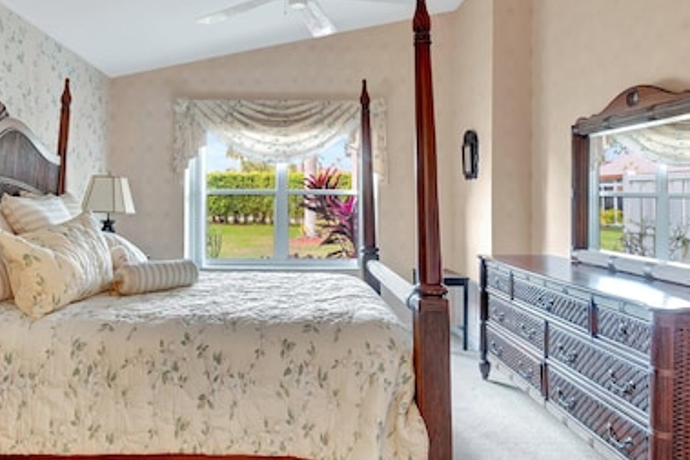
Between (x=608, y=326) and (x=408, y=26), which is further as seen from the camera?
(x=408, y=26)

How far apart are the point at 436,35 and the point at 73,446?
4258 millimetres

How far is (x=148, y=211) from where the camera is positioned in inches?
194

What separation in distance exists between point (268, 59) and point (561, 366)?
3.52 metres

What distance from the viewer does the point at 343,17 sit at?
462 centimetres

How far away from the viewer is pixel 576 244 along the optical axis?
3426 mm

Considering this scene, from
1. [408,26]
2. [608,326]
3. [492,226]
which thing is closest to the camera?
[608,326]

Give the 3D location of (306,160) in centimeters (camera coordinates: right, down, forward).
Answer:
(-37, -65, 518)

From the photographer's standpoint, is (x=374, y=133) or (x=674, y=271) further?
(x=374, y=133)

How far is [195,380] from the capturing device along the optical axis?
81.0 inches

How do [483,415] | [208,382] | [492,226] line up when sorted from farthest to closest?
[492,226] → [483,415] → [208,382]

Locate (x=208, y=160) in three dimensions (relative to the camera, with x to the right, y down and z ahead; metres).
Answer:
(-1.29, -0.65, 5.14)

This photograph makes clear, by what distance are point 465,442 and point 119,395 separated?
169 centimetres

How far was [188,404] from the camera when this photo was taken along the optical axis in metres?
2.05

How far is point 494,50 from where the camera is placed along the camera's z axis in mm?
4117

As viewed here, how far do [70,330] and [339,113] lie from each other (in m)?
3.35

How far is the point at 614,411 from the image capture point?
2377mm

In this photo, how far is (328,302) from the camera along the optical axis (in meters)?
2.47

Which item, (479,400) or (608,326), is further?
(479,400)

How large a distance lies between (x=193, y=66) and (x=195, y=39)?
2.17 ft

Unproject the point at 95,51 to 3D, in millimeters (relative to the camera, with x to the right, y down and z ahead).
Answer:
(-1935, -1380, 4128)

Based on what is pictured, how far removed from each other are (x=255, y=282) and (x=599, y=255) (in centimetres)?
189

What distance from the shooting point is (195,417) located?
206cm
